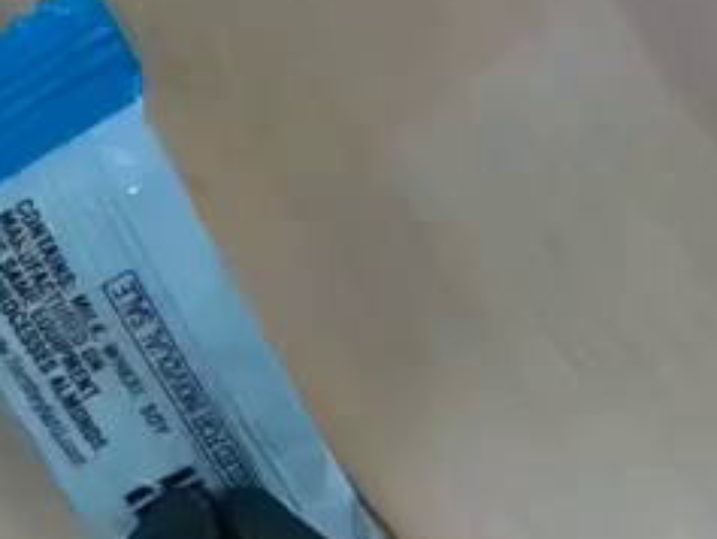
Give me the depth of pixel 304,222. Looks like 10 cm.
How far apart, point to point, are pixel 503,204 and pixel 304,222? About 2 cm, straight-line.
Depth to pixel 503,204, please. Somewhere near 10 cm.
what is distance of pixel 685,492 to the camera The camera is 11 cm from pixel 685,492.
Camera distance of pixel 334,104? 9 cm or so.
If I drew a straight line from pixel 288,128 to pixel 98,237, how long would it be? Estimated: 2 cm.
